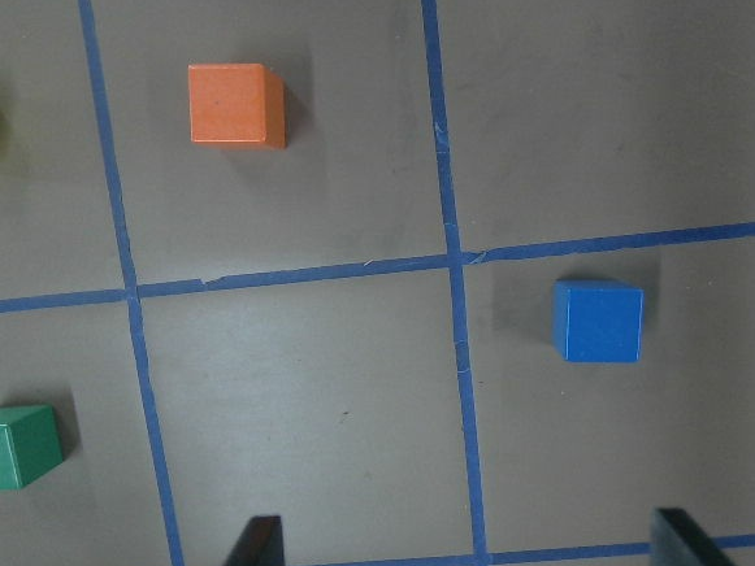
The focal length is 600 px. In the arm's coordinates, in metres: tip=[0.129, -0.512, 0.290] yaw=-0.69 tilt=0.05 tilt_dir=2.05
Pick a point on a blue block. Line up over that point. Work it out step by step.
Blue block: at (599, 313)
Spot straight below the gripper: (455, 349)
Error right in the image: about 0.094 m
Error up in the image: about 0.031 m
Image right, in the arm's axes = (cos(yaw), sin(yaw)) = (cos(-0.69), sin(-0.69)) = (0.771, -0.637)
Image up, in the arm's axes = (-sin(yaw), cos(yaw)) = (0.637, 0.771)
Move = error right * image right + error up * image up = 0.094 * (0.771, -0.637) + 0.031 * (0.637, 0.771) = (0.092, -0.036) m
Target = tip + move = (0.129, -0.512) + (0.092, -0.036) = (0.221, -0.548) m
Distance to move = sqrt(0.092^2 + (-0.036)^2) = 0.099 m
Already lined up (within 0.02 m)? 0.099 >= 0.02, so no
